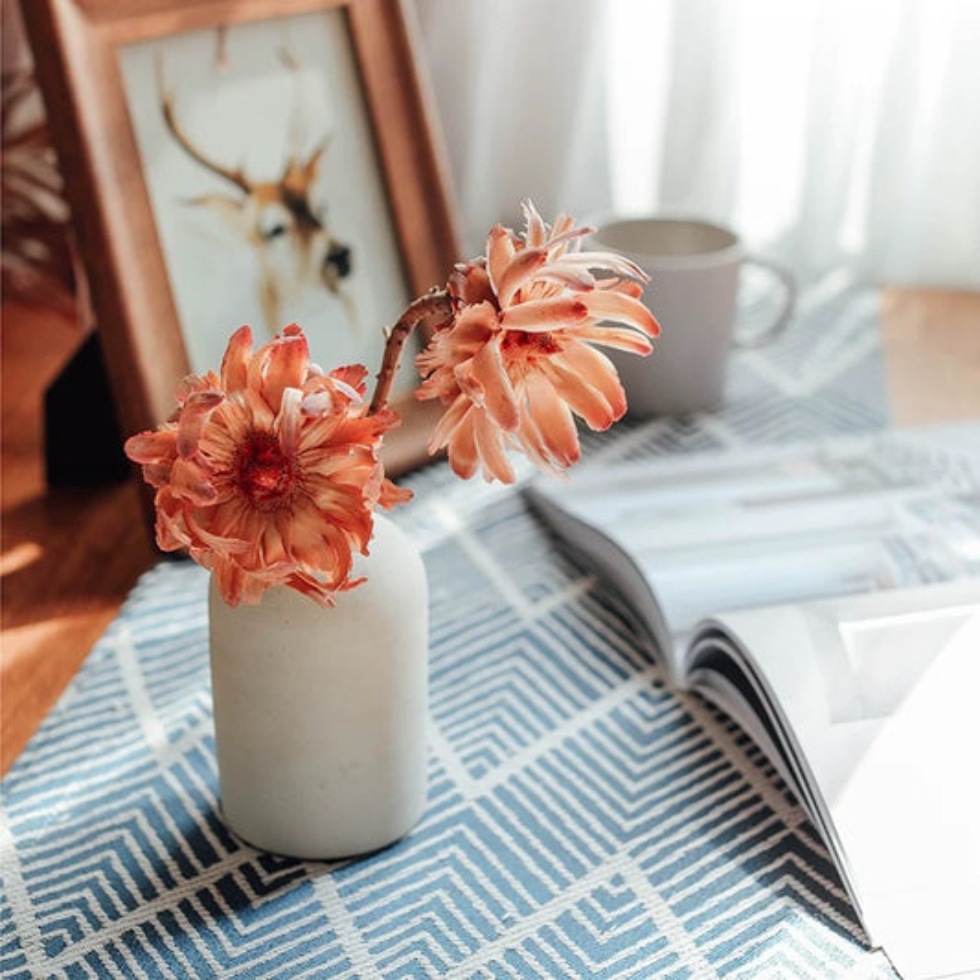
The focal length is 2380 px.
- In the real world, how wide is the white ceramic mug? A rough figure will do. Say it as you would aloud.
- ninety-one millimetres
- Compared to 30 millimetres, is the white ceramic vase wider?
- yes
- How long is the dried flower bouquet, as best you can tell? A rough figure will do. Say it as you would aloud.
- one hundred seventy-five millimetres
